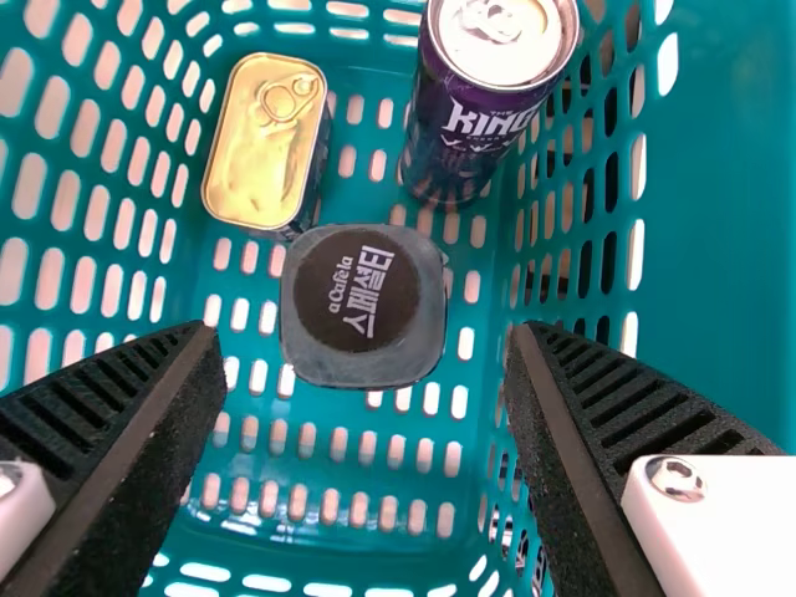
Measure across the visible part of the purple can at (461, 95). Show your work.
Actual span ≈ 4.9 cm
Opposite edges: (414, 89), (540, 107)
Span in pixels = sqrt((540 - 414)^2 + (107 - 89)^2) = 127 px
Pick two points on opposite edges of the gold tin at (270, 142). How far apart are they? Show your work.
Actual span ≈ 10.1 cm
Opposite edges: (251, 227), (291, 57)
Span in pixels = sqrt((291 - 251)^2 + (227 - 57)^2) = 175 px
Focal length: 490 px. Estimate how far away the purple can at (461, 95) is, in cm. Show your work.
Distance = focal length * actual span / span in pixels = 490 * 4.9 / 127 = 18.9 cm
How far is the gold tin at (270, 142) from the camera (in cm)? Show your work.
Distance = focal length * actual span / span in pixels = 490 * 10.1 / 175 = 28.3 cm
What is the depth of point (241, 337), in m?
0.307
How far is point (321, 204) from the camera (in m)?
0.317
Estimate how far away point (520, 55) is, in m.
0.172
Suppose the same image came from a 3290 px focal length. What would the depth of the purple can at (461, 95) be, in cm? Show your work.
Distance = focal length * actual span / span in pixels = 3290 * 4.9 / 127 = 126.9 cm
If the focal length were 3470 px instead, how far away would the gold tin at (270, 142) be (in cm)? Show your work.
Distance = focal length * actual span / span in pixels = 3470 * 10.1 / 175 = 200.3 cm
